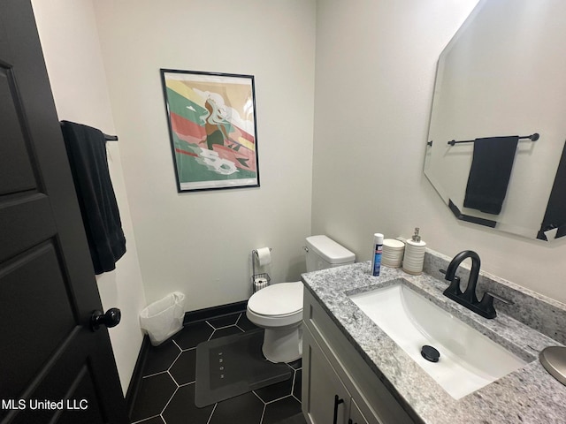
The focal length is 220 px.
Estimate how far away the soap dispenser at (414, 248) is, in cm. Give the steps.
Endpoints: (417, 227), (412, 274)
Physical size ≈ 22.2 cm
Size in the image = √((417 - 412)² + (274 - 227)²) = 47 px
Distance from the camera = focal length · physical size / size in the image = 220 · 22.2 / 47 = 103.9 cm
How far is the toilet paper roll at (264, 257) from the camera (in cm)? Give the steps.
Endpoints: (263, 247), (263, 266)
Physical size ≈ 16.7 cm
Size in the image = 266 - 247 = 19 px
Distance from the camera = focal length · physical size / size in the image = 220 · 16.7 / 19 = 193.4 cm
